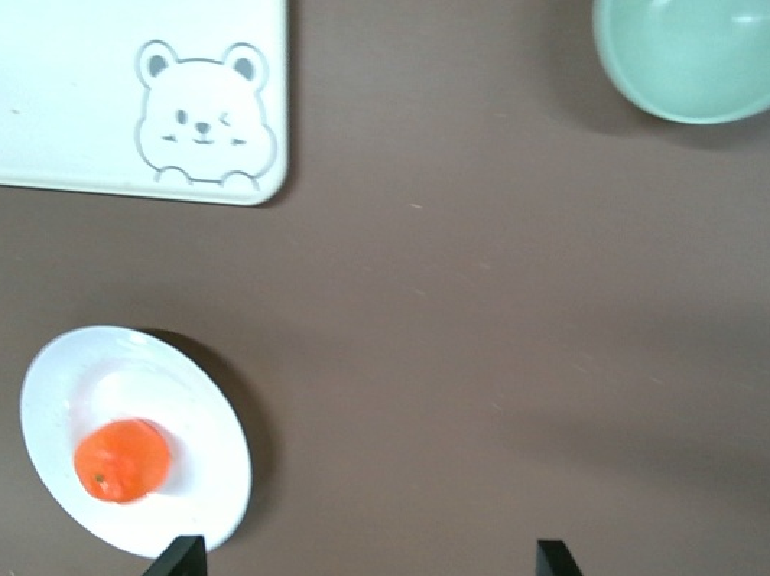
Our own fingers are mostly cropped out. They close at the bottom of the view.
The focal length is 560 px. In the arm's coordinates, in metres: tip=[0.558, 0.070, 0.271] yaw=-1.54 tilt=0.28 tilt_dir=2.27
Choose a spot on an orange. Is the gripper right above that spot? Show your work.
Orange: pixel (124, 458)
Where the gripper would land: (474, 326)
Offset right in the picture ≈ -0.285 m
Offset up in the picture ≈ -0.115 m
Picture right, in the arm's axes = (cos(yaw), sin(yaw)) = (cos(-1.54), sin(-1.54)) = (0.031, -1.000)
Picture up, in the arm's axes = (-sin(yaw), cos(yaw)) = (1.000, 0.031)
Move = offset right · picture right + offset up · picture up = -0.285 · (0.031, -1.000) + (-0.115) · (1.000, 0.031) = (-0.124, 0.281) m
Goal = tip + move = (0.558, 0.070) + (-0.124, 0.281) = (0.434, 0.351) m
Distance to move = √((-0.124)² + 0.281²) = 0.307 m
Lined up (within 0.02 m)? 0.307 ≥ 0.02, so no
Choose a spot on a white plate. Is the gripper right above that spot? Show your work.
White plate: pixel (96, 376)
Where the gripper would land: (474, 326)
Offset right in the picture ≈ -0.339 m
Offset up in the picture ≈ -0.061 m
Picture right, in the arm's axes = (cos(yaw), sin(yaw)) = (cos(-1.54), sin(-1.54)) = (0.031, -1.000)
Picture up, in the arm's axes = (-sin(yaw), cos(yaw)) = (1.000, 0.031)
Move = offset right · picture right + offset up · picture up = -0.339 · (0.031, -1.000) + (-0.061) · (1.000, 0.031) = (-0.072, 0.337) m
Goal = tip + move = (0.558, 0.070) + (-0.072, 0.337) = (0.486, 0.407) m
Distance to move = √((-0.072)² + 0.337²) = 0.345 m
Lined up (within 0.02 m)? 0.345 ≥ 0.02, so no
